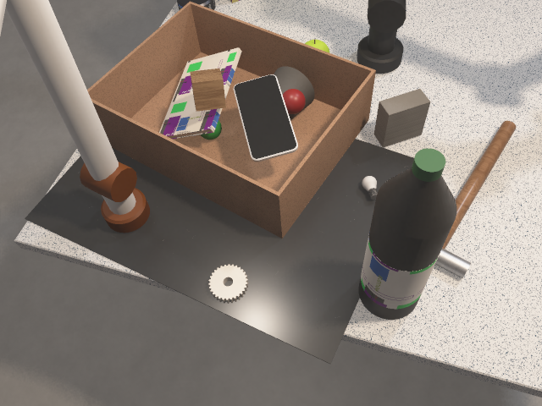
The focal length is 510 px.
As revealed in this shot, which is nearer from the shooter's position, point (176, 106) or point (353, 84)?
point (353, 84)

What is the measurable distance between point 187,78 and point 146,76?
0.078 metres

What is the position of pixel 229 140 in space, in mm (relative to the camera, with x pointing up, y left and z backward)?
(115, 77, -940)

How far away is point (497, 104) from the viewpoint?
95.9 cm

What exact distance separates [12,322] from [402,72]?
1277 millimetres

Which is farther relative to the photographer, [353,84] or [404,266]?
[353,84]

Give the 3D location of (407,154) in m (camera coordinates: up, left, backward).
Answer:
(0.086, -0.243, -0.905)

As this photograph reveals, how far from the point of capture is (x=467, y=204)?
812 millimetres

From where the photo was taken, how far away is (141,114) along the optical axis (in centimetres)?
99.1

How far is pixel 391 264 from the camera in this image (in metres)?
0.604

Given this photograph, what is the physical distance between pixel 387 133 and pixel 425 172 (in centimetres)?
40.0

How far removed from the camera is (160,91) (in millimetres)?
1024

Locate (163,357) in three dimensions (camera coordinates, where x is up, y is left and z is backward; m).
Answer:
(-0.426, 0.297, -1.404)

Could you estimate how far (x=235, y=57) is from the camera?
3.093 feet

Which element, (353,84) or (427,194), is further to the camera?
(353,84)

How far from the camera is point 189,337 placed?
1431 millimetres

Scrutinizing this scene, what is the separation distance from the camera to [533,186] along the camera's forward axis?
2.793 ft

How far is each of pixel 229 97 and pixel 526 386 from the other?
2.289 ft

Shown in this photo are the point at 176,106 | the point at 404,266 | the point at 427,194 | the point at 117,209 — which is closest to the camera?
the point at 427,194

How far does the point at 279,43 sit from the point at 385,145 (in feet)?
0.878

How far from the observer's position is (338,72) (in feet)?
2.948

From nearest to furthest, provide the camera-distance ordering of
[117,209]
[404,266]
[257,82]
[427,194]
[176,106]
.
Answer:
[427,194] < [404,266] < [117,209] < [257,82] < [176,106]

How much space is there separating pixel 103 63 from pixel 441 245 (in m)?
1.878
